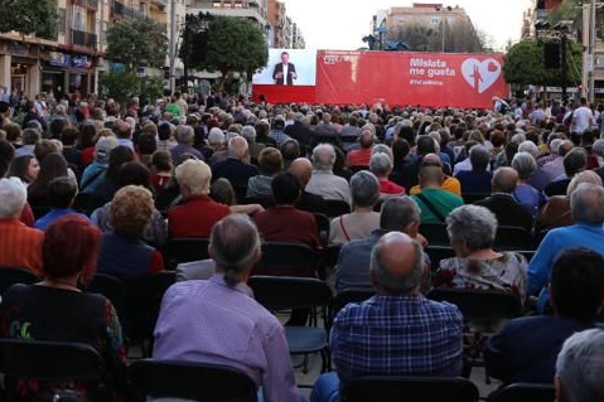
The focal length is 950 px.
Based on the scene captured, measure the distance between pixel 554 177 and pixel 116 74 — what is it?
906 inches

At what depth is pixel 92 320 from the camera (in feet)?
14.3

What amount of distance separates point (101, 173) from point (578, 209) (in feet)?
18.1

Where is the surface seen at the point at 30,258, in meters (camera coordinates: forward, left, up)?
(6.00, 1.67, -0.35)

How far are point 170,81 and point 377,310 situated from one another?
54251mm

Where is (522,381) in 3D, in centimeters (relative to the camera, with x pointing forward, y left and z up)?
(413, -94, -76)

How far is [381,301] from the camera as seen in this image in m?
4.18

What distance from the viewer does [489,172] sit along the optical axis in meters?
10.7

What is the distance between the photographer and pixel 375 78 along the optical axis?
40.5 m

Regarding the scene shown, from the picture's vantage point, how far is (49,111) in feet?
78.3

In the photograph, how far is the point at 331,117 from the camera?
21532 mm

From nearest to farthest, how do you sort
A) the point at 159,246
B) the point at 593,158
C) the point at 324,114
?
the point at 159,246, the point at 593,158, the point at 324,114

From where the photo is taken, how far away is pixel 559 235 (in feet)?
19.1

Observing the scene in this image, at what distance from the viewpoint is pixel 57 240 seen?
430 cm

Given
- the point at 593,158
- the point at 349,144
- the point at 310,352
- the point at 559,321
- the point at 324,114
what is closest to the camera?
the point at 559,321

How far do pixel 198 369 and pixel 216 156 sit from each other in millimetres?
7637

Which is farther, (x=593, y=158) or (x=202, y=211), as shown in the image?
(x=593, y=158)

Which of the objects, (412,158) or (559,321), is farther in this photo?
(412,158)

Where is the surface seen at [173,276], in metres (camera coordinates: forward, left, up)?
(5.83, 0.77, -0.45)

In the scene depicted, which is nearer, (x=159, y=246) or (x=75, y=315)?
(x=75, y=315)

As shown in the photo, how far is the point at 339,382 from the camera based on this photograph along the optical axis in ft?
14.1

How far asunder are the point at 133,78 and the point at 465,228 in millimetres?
26982

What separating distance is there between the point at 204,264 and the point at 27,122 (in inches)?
432
